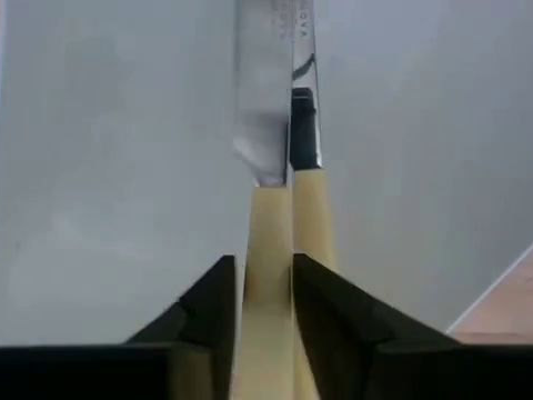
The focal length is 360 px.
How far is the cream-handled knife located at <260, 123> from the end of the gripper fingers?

1.7 in

